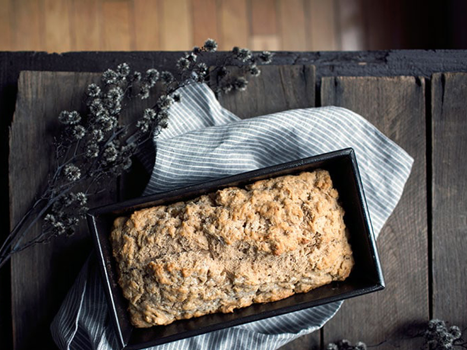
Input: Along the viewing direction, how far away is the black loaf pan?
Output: approx. 0.605 metres
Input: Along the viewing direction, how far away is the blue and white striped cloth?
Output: approx. 0.648 metres
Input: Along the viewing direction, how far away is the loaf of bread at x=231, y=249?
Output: approx. 0.595 metres
